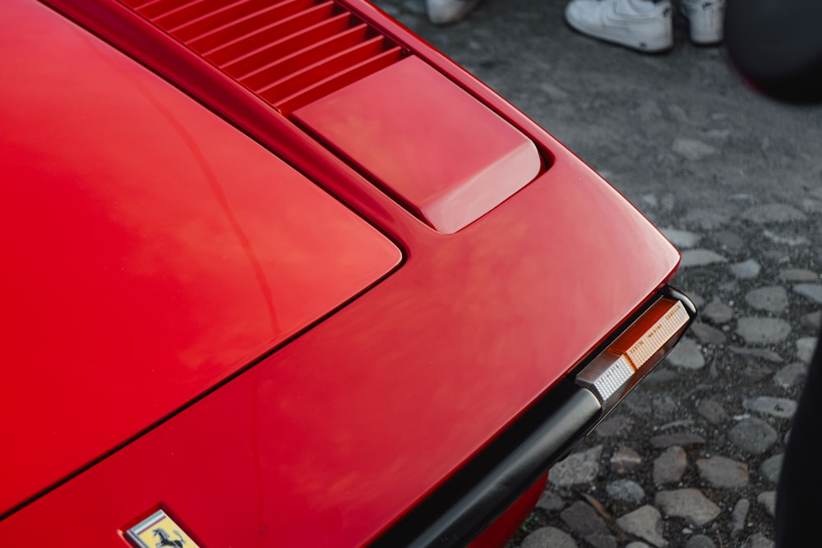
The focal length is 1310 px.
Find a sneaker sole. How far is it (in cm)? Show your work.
Position in the image: (626, 39)
Edges: (568, 25), (670, 48)
Apparent size = sqrt((670 - 568)**2 + (48 - 25)**2) = 105 px
Real size ~ 27.0 cm
Distance from the camera = focal length * real size / apparent size = 1310 * 27.0 / 105 = 336.9 cm
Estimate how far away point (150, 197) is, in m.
1.702
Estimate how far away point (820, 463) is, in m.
1.543
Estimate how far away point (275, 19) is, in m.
1.920
